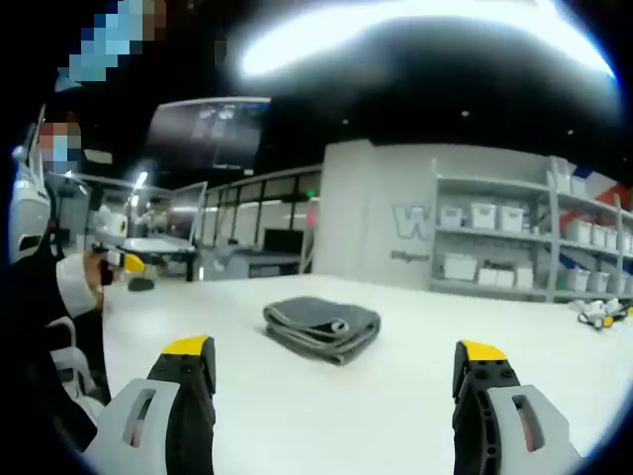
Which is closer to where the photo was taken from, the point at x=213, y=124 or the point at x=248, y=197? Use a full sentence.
Of the point at x=213, y=124 and the point at x=248, y=197, the shallower in depth is the point at x=213, y=124.
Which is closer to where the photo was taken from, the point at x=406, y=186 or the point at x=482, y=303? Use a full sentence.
Of the point at x=406, y=186 and the point at x=482, y=303, the shallower in depth is the point at x=482, y=303.
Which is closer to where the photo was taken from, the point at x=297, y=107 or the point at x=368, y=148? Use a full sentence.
Of the point at x=297, y=107 and the point at x=368, y=148, the shallower in depth is the point at x=297, y=107.
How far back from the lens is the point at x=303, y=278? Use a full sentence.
Relative to the camera, the point at x=303, y=278 sits at a depth of 115 cm.
